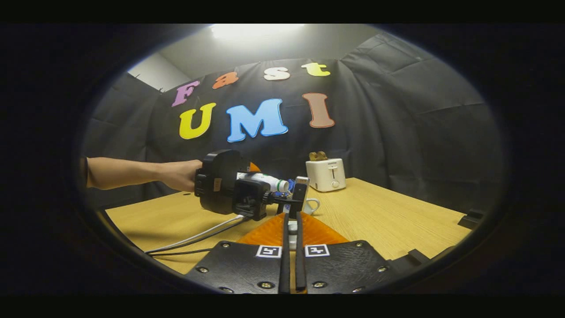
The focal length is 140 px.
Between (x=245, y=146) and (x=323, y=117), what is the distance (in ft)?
1.567

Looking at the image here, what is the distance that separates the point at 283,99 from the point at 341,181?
59.9cm

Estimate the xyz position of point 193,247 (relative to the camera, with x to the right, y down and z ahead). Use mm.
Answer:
(-177, 177, 165)

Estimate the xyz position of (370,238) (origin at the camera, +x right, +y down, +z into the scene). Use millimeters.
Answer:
(158, 142, 164)

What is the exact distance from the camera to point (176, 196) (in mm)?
616

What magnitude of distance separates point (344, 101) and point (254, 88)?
579mm

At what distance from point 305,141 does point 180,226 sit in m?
0.710

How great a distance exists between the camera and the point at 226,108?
2.326ft

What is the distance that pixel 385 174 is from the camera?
631mm

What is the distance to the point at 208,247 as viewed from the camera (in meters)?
0.180

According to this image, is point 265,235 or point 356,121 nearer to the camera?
point 265,235

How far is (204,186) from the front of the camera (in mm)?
171

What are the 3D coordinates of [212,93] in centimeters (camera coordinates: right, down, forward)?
(-52.6, -64.7, 71.5)

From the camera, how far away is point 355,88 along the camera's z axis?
24.48 inches

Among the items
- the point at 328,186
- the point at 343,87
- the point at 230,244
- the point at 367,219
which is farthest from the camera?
the point at 343,87

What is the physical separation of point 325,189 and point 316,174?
3.07 inches

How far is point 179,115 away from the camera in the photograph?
65.0cm

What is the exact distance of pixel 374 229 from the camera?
18.9cm

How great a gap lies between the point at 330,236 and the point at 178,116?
110.1 centimetres

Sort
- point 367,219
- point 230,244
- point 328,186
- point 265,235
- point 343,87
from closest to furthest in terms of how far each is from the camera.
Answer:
point 230,244
point 265,235
point 367,219
point 328,186
point 343,87

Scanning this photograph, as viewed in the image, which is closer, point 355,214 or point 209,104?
point 355,214

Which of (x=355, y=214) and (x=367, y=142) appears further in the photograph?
(x=367, y=142)

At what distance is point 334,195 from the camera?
461mm
